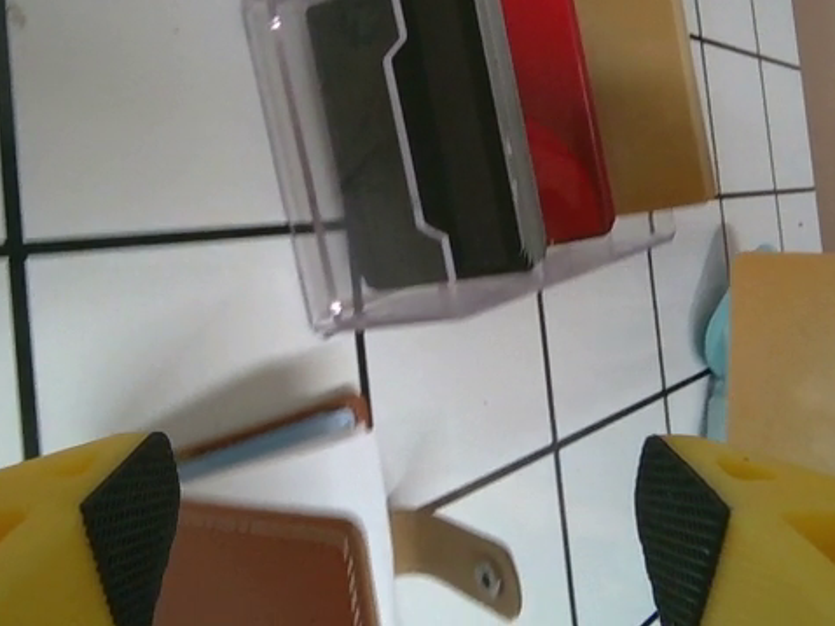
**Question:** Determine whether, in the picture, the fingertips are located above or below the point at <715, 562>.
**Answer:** above

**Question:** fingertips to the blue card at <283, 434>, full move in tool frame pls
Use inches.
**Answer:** left: 1.3 inches; down: 2.7 inches; forward: 3.0 inches

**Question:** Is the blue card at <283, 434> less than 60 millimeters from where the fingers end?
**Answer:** no

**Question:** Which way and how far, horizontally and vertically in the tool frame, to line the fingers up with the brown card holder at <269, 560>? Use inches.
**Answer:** left: 1.0 inches; down: 1.7 inches

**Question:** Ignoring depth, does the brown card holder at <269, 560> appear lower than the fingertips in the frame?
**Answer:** yes

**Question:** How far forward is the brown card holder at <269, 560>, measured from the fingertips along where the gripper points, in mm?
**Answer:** 17 millimeters

